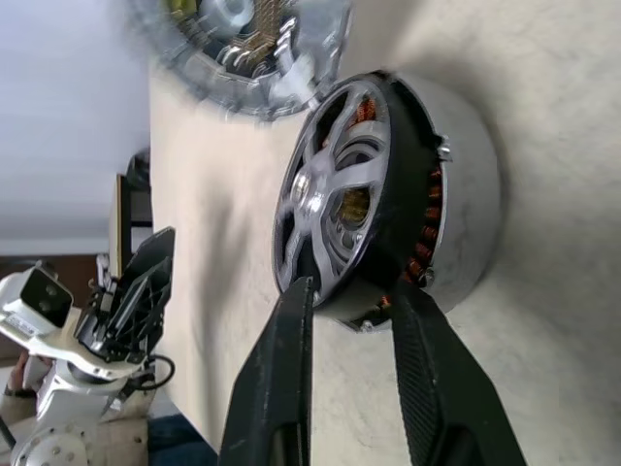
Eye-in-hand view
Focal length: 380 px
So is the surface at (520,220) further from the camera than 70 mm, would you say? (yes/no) yes
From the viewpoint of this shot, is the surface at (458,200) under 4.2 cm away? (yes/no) no
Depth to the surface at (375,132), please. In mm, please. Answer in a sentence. The surface at (375,132) has a depth from the camera of 98 mm.
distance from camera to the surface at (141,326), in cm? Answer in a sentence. The surface at (141,326) is at a depth of 28.4 cm.
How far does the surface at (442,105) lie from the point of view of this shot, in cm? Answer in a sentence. The range from the camera to the surface at (442,105) is 9.7 cm.
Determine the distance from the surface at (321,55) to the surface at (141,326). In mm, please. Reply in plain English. Straight-line distance, the surface at (321,55) to the surface at (141,326): 238 mm.
